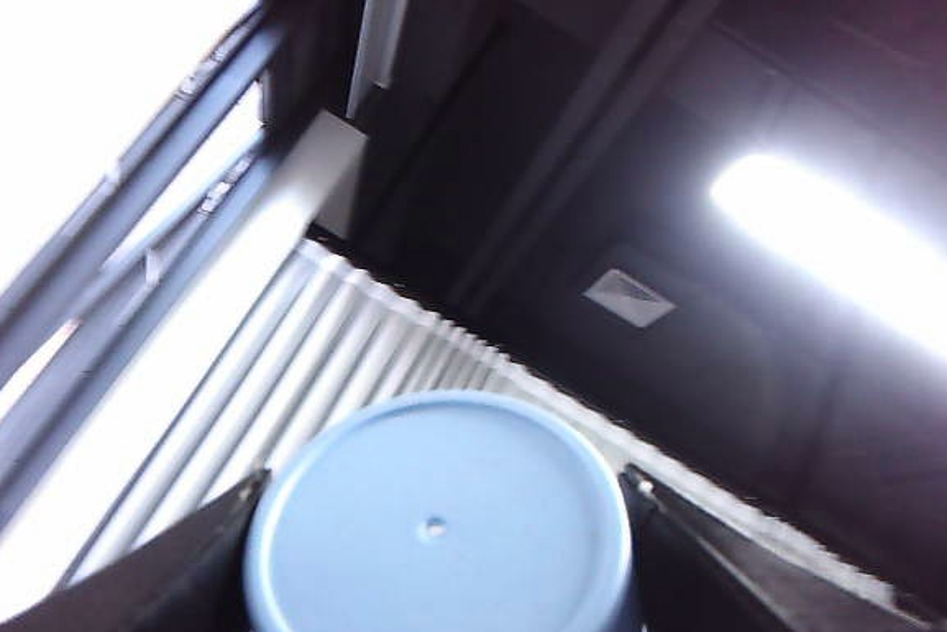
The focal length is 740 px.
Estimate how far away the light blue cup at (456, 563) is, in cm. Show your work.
Real span ≈ 5.3 cm
Opposite edges: (245, 563), (631, 563)
Span in pixels = 631 - 245 = 386 px
Distance from the camera = focal length × real span / span in pixels = 740 × 5.3 / 386 = 10.2 cm
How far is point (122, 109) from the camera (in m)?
1.388
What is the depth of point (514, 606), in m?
0.096
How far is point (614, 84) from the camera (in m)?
2.401
